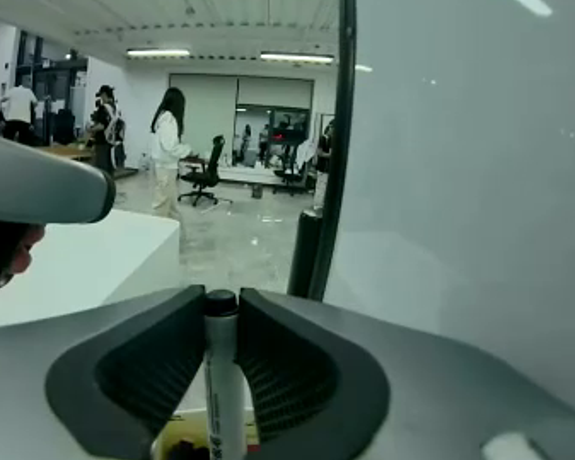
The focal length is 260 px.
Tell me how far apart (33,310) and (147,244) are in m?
0.708

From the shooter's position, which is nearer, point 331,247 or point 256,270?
point 331,247

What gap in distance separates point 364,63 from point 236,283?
2190 mm

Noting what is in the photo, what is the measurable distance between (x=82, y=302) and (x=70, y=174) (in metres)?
1.012

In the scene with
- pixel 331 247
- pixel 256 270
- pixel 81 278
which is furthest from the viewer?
pixel 256 270

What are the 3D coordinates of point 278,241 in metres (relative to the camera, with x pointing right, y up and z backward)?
(-0.100, -0.137, -3.191)

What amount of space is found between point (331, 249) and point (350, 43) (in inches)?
4.77

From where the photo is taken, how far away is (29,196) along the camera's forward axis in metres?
0.060

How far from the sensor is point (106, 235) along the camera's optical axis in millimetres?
1268

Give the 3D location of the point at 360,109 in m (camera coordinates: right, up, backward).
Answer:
(0.040, 0.060, -0.125)

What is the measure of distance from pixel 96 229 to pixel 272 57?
3692 millimetres

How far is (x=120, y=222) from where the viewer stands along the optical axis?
147.8 cm

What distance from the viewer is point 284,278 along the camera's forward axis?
7.861 feet

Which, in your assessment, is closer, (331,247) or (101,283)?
(331,247)

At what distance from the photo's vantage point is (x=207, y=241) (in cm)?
283.1

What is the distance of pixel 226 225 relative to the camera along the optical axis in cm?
336.1

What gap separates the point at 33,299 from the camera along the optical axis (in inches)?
27.09

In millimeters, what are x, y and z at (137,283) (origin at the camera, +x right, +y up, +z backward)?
(-694, -287, -1115)

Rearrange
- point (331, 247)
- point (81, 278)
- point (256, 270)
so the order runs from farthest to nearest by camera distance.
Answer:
point (256, 270), point (81, 278), point (331, 247)

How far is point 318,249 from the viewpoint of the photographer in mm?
170

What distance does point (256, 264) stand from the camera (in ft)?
8.343

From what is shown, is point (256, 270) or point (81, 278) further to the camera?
point (256, 270)
